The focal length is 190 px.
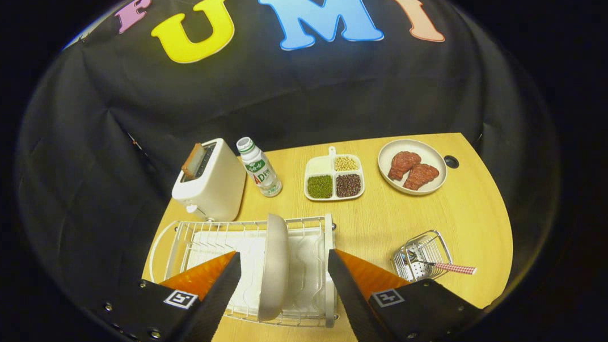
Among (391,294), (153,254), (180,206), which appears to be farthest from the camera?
(180,206)

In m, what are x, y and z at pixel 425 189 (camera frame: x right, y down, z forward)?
(0.317, 0.048, 0.406)

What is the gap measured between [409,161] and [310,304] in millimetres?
477

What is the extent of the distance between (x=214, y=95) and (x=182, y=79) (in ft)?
0.506

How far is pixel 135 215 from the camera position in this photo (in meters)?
0.609

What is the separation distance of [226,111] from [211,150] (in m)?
0.245

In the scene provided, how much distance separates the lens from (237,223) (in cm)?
37.6

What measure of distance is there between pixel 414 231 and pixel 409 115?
53.3 centimetres

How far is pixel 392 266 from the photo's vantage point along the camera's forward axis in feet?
0.986

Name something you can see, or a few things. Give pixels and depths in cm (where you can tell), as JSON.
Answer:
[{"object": "plate", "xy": [274, 264]}, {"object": "bottle", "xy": [258, 167], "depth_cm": 42.0}, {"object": "dish rack", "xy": [178, 238], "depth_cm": 37.3}, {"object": "basket", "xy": [419, 256], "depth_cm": 27.3}, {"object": "table", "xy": [464, 224]}, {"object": "toaster", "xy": [209, 181], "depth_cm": 38.1}]

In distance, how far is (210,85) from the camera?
0.532m

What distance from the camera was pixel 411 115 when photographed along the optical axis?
0.637m

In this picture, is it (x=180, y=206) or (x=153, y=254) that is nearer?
(x=153, y=254)

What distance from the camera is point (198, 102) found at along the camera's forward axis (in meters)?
0.575

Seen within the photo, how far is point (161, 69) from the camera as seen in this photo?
42.7 centimetres

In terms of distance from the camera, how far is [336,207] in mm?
442

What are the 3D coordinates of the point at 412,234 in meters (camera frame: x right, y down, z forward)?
(0.246, 0.157, 0.343)

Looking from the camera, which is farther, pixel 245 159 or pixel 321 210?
pixel 321 210
